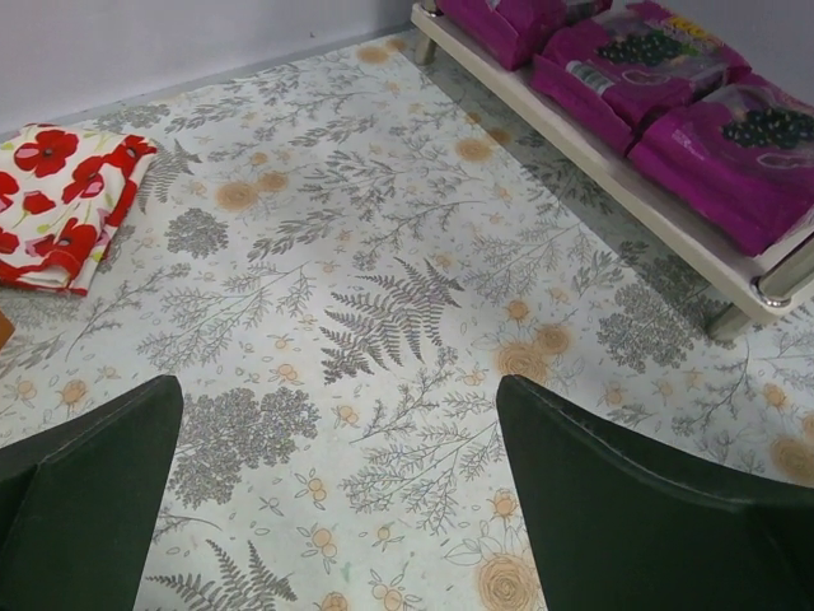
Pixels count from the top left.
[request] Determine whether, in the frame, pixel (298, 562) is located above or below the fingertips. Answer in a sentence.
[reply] Pixel (298, 562) appears below the fingertips in the frame.
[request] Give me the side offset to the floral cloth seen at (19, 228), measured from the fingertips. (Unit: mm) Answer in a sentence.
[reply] Measured sideways from the fingers, the position of the floral cloth seen at (19, 228) is 286 millimetres to the left.
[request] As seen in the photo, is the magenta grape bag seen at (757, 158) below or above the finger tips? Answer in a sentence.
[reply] The magenta grape bag seen at (757, 158) appears above the finger tips in the photo.
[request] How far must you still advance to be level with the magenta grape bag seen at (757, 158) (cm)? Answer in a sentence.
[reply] The approach-axis offset between the TCP and the magenta grape bag seen at (757, 158) is 28.4 centimetres.
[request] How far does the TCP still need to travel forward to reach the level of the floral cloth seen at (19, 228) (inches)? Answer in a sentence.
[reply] The gripper's remaining advance to be level with the floral cloth seen at (19, 228) is 10.9 inches.
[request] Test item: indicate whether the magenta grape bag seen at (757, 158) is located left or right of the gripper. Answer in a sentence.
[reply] Horizontally, the magenta grape bag seen at (757, 158) is offset from the gripper to the right.
